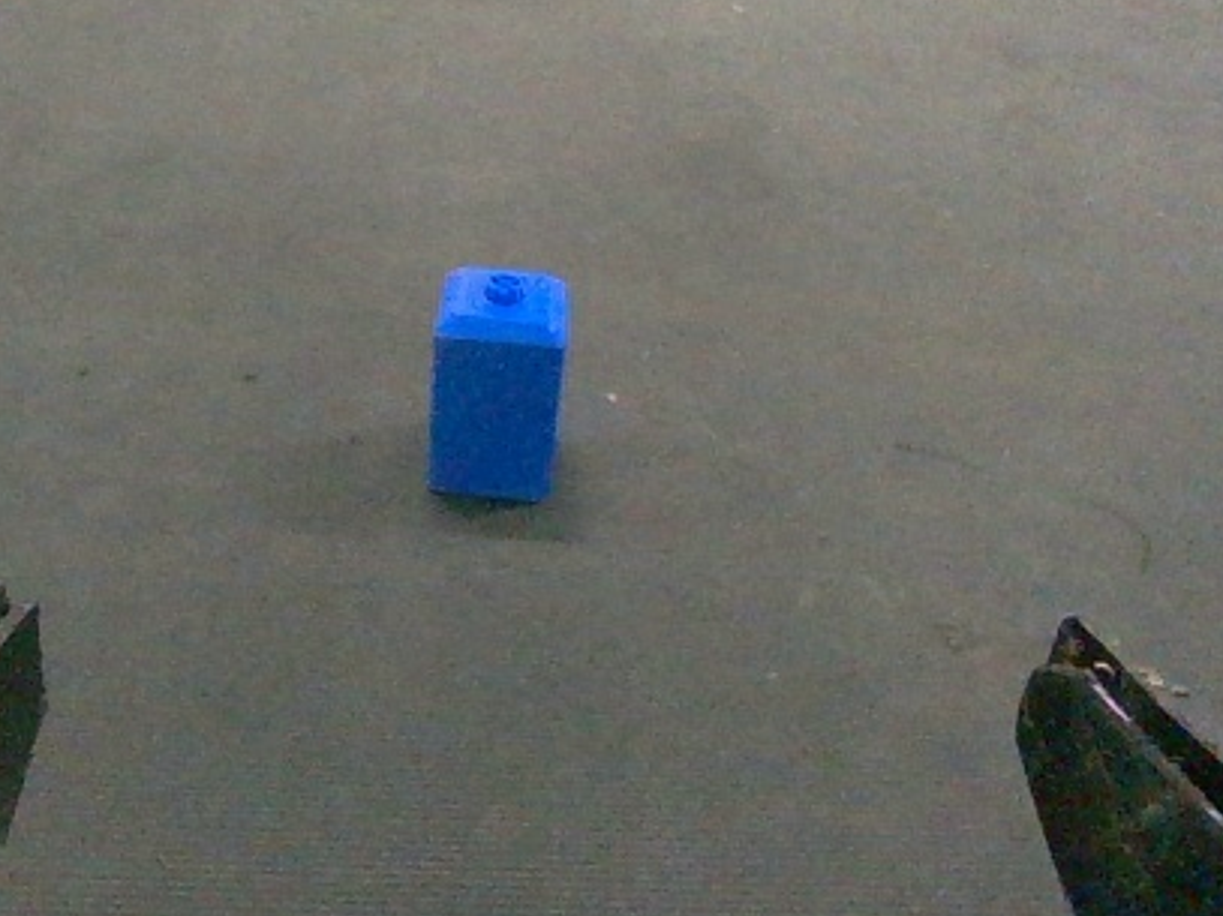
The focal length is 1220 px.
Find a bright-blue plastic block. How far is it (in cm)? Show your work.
Pixel: (503, 316)
Opposite edges: (487, 497), (506, 270)
Size in the image = sqrt((506 - 487)^2 + (497 - 270)^2) = 228 px
Real size ≈ 8.4 cm
Depth = focal length * real size / size in the image = 1220 * 8.4 / 228 = 44.9 cm
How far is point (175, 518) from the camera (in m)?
0.43
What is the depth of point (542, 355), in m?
0.41
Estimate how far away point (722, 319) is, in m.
0.57
